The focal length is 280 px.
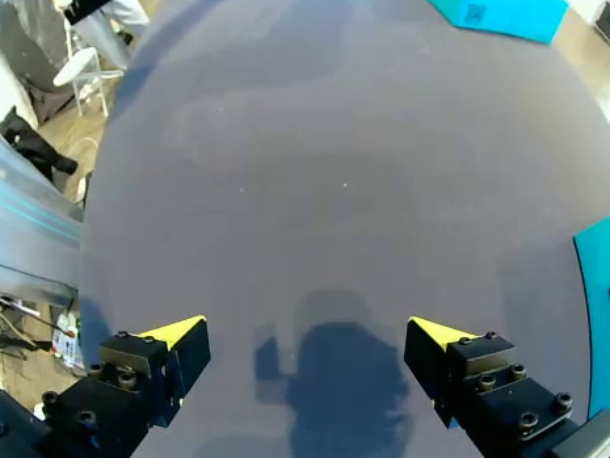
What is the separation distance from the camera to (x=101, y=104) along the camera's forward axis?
152.2 centimetres

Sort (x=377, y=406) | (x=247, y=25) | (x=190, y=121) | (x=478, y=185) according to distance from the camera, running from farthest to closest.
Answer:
(x=247, y=25) → (x=190, y=121) → (x=478, y=185) → (x=377, y=406)

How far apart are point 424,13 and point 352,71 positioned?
0.845ft

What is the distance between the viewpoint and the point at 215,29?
1.325 ft

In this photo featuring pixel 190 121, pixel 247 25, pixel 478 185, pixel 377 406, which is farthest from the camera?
pixel 247 25

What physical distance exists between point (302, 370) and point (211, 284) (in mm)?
120

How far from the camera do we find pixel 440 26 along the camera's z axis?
353mm

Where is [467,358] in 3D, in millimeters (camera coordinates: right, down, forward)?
(46, 37, 62)

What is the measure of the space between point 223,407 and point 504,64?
62.4 cm

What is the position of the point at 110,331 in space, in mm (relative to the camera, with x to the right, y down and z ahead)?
(-231, 123, 253)

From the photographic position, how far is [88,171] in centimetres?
133.6

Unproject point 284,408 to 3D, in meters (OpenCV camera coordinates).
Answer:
(-0.020, 0.167, 0.217)

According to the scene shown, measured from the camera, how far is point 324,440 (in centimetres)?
20.3

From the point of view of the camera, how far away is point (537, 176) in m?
0.254

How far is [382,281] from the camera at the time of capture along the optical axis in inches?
9.60

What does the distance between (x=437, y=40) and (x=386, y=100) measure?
0.647 feet

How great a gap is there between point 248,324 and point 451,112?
340mm

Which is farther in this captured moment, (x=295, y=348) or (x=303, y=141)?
(x=303, y=141)

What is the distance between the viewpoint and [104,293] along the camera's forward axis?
0.268 meters

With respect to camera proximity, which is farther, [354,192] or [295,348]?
[354,192]

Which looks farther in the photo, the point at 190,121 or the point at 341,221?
the point at 190,121

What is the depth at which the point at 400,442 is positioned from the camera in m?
0.193

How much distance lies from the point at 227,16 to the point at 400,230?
0.522 meters
